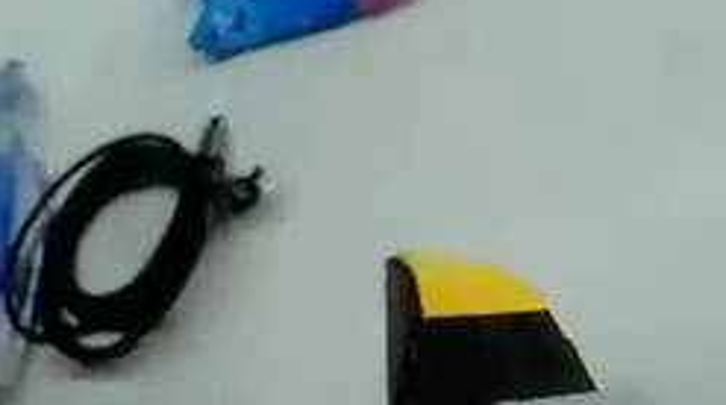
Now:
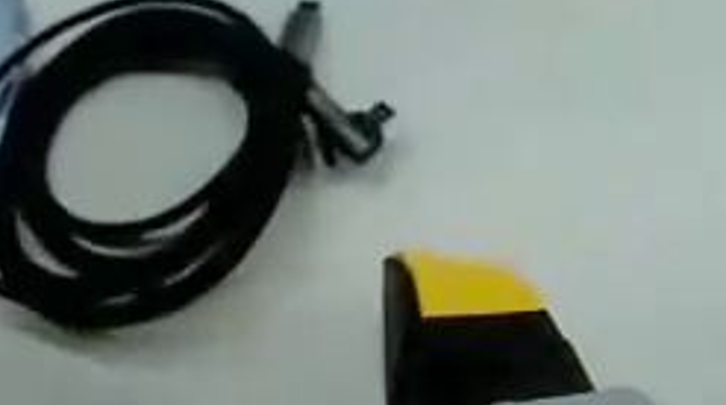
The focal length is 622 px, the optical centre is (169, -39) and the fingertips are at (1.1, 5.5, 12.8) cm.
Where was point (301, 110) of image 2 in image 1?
[209, 185]
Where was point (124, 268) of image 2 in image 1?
[117, 310]
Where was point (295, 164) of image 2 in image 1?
[208, 220]
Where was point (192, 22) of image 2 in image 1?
[144, 150]
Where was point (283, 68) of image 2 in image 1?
[198, 165]
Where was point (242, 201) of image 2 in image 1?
[179, 251]
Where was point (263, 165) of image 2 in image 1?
[188, 226]
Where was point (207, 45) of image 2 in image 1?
[155, 164]
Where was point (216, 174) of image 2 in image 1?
[163, 237]
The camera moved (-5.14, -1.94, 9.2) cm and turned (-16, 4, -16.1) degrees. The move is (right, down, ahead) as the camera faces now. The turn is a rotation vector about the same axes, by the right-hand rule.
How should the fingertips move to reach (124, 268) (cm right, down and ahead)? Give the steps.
In image 1: (117, 310)
Lens distortion: too large to triangulate
Depth: about 14.6 cm
Right of the camera: about -1.1 cm
Down from the camera: about 7.9 cm
Offset = (right, down, depth) - fingertips = (-1.1, 7.9, 14.6) - (1.1, 5.5, 12.8) = (-2.2, 2.4, 1.8) cm
Between the fingers? no
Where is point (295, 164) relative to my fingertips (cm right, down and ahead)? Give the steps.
In image 1: (208, 220)
Lens distortion: significant, but it mostly cancels in the depth
Without the rotation = (208, 220) rotated by (16, -4, 16.1) degrees = (119, 30)
Parallax in x = 119 - 295 = -176 px
Pixels from centre = 119 - 169 = -50 px
Depth = (focal length * move right - pixels from centre * move ahead) / parallax = (622 * (-5.14) - (-50) * 9.2) / (-176) = (-3197.08 - (-460)) / (-176) = -2737.08 / (-176) = 15.6 cm
Right of the camera: about 3.3 cm
Down from the camera: about 5.4 cm
Offset = (right, down, depth) - fingertips = (3.3, 5.4, 15.6) - (1.1, 5.5, 12.8) = (2.2, -0.1, 2.8) cm
Between the fingers? no
